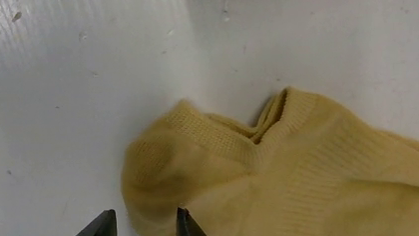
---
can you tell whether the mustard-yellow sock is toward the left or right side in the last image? right
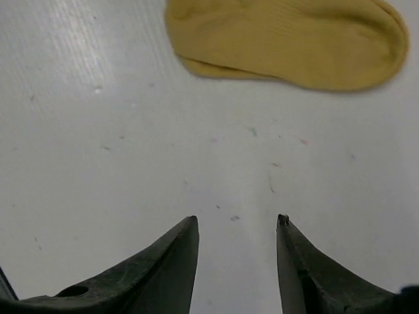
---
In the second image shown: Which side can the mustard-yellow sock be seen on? right
